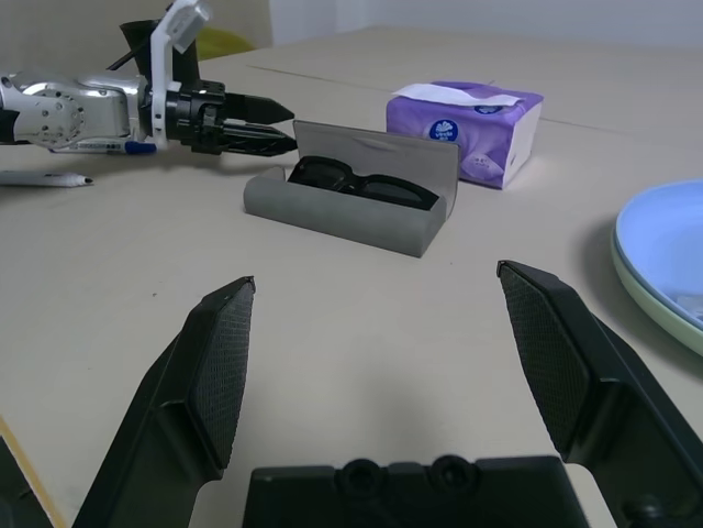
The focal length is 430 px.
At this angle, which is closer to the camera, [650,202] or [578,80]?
[650,202]

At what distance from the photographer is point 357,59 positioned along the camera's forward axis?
2.649ft

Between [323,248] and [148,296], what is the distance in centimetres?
12.6

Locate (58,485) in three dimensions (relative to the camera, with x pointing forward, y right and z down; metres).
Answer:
(0.185, -0.123, 0.095)

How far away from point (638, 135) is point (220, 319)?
57.6 centimetres

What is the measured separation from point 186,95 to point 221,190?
0.090 metres

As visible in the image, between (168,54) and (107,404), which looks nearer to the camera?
(107,404)

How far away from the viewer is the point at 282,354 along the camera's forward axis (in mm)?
245

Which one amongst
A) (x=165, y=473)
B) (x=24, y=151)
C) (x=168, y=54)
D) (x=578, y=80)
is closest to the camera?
(x=165, y=473)

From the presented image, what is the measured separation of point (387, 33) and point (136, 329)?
0.998 metres

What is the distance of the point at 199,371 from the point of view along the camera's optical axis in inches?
3.40

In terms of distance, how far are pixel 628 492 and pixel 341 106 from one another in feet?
1.901

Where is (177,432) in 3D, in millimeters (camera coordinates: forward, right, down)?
(82, -32, 32)

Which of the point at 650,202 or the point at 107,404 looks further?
the point at 650,202

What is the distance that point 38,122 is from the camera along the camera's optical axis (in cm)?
33.8

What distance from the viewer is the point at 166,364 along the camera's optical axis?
0.088 m

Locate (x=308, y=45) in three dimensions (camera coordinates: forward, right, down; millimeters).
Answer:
(907, -78, -458)

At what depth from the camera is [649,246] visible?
0.965ft

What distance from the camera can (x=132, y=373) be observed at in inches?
9.17

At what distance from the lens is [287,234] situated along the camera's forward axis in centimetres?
34.1

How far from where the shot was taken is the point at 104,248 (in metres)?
0.325

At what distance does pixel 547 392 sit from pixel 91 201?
15.71 inches

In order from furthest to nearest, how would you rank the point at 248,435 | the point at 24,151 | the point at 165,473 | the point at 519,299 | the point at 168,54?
1. the point at 24,151
2. the point at 168,54
3. the point at 248,435
4. the point at 519,299
5. the point at 165,473
